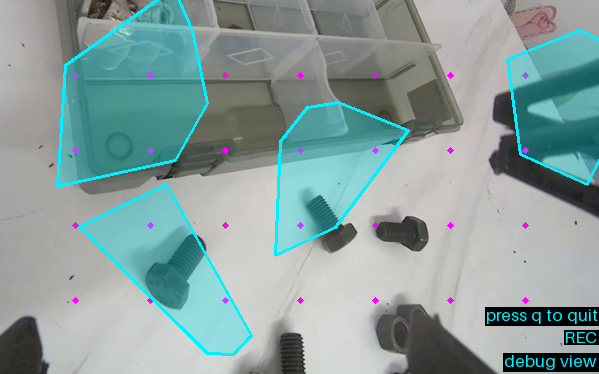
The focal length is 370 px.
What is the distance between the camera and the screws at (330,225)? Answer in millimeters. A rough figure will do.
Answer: 267 millimetres
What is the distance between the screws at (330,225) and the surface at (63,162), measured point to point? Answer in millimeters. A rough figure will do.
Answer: 171 millimetres
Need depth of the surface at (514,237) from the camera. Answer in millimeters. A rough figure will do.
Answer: 433 millimetres
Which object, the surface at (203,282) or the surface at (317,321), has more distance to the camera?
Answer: the surface at (317,321)
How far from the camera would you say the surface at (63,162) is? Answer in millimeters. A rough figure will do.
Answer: 178 millimetres
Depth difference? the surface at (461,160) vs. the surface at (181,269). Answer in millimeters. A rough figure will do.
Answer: 220 millimetres
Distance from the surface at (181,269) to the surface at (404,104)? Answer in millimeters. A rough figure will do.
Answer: 258 millimetres
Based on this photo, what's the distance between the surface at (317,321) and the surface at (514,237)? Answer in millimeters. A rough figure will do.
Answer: 267 millimetres
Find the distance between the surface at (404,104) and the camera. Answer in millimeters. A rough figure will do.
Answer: 364 millimetres
